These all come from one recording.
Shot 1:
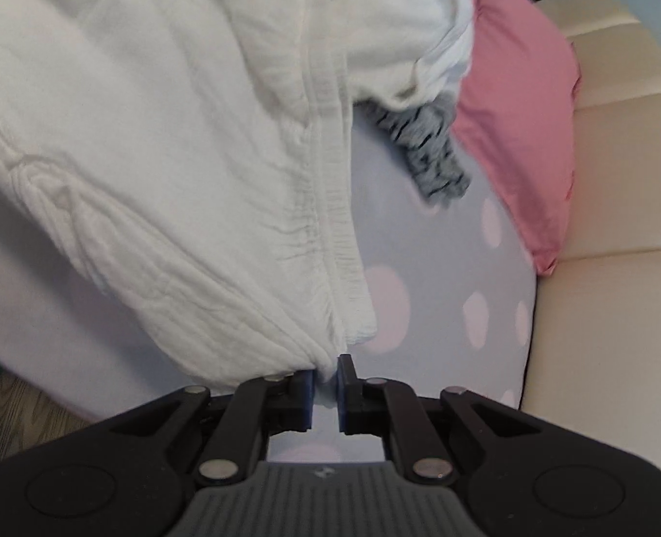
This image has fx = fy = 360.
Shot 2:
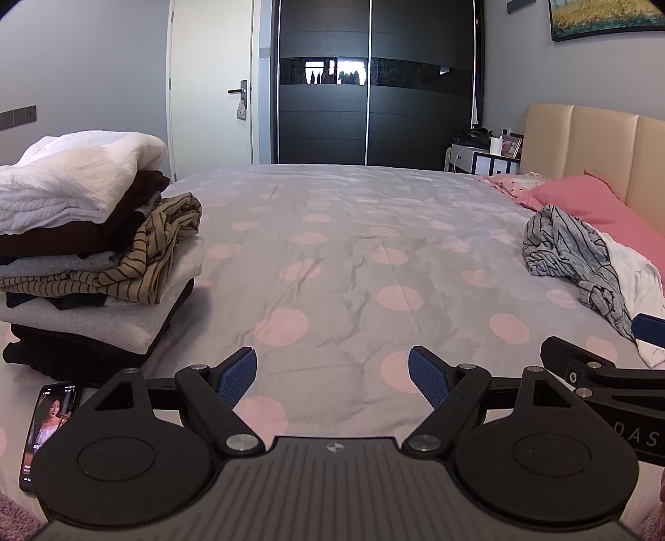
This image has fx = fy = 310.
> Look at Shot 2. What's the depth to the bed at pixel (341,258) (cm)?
59.1 centimetres
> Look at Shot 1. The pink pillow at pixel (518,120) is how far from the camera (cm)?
46.9 centimetres
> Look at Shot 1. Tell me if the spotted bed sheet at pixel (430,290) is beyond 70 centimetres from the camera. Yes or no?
no
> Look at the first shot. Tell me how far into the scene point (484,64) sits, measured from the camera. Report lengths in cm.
47.1 centimetres
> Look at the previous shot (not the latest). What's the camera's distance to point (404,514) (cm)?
4.5 centimetres
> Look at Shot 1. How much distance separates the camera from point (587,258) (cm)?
57.0 centimetres
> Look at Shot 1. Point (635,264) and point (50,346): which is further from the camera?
point (635,264)
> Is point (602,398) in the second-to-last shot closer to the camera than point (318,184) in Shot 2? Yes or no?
yes
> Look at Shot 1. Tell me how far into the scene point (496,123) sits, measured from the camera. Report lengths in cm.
45.3 centimetres
